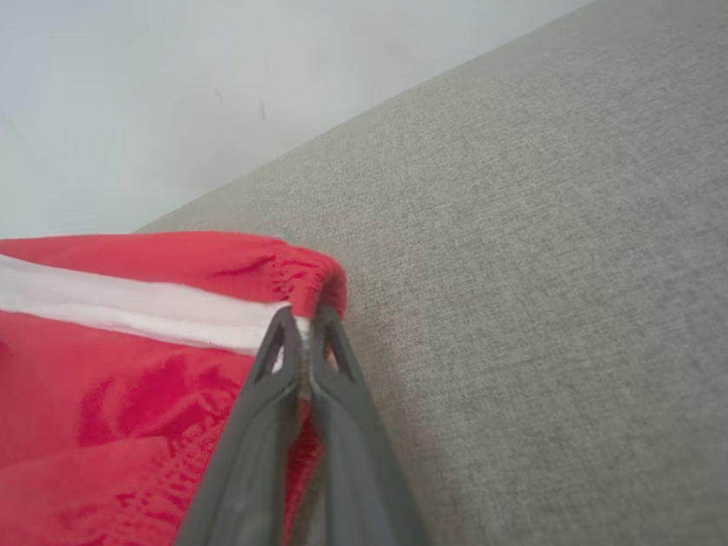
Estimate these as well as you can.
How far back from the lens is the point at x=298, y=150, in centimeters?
The camera is 31 centimeters from the point at x=298, y=150.
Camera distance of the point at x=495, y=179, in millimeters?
It's roughly 176 millimeters from the lens.
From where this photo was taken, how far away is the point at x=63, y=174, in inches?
Depth: 20 inches.
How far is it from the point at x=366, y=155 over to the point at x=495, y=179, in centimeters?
I get 9 centimeters.
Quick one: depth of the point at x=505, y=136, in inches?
Somewhere near 8 inches.
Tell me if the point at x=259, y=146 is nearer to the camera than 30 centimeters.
no
